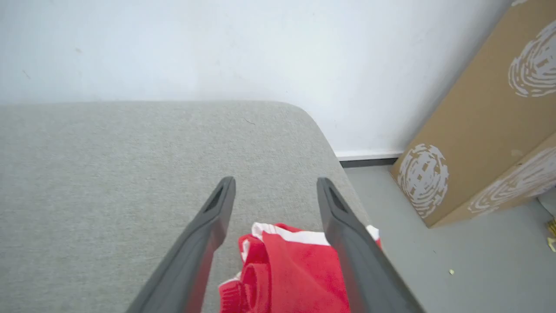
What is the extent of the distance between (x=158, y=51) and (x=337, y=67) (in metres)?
0.407

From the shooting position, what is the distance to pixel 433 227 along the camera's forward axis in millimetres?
665

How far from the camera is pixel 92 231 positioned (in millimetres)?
199

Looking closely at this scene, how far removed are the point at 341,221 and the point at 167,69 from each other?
51.3cm

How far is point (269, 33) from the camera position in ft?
1.471

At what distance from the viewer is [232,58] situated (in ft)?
1.552

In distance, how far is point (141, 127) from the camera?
1.044ft

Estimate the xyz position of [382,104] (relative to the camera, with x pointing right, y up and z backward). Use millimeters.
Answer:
(319, 153, -641)

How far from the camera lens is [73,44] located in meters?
0.395

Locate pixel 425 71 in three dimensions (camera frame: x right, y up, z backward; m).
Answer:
(0.417, 0.233, -0.584)

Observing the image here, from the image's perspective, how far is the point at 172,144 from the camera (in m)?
0.300

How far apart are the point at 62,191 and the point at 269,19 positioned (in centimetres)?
43.3

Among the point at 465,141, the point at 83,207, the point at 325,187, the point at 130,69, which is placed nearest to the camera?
the point at 325,187

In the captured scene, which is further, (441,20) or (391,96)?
(391,96)

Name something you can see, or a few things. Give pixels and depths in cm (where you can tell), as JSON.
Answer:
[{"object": "grey floor", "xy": [434, 261], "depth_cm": 60.4}, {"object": "red cloth", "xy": [287, 270]}]

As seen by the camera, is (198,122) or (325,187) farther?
(198,122)

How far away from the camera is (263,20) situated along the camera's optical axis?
428 mm

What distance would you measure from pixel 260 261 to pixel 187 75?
1.494ft
